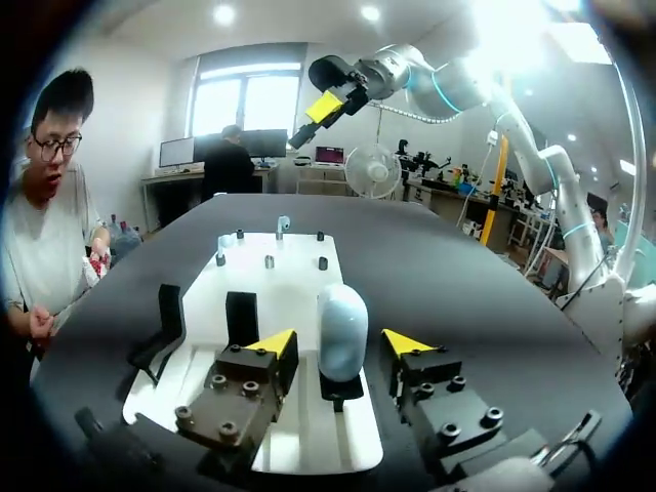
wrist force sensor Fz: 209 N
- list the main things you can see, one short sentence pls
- I can see a gripper, a white board with small parts on it, a dark table, a robot arm, a fan, monitors, a window and people.
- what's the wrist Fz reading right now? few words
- 209 N
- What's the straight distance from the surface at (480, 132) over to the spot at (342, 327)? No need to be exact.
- 3.6 meters
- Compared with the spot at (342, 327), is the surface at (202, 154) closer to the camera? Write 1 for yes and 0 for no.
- 0
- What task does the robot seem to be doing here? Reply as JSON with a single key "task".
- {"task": "gripping or placing a rounded part on a white board"}
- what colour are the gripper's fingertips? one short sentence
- The gripper's fingertips are yellow and black.
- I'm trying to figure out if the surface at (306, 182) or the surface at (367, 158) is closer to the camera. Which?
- the surface at (367, 158)
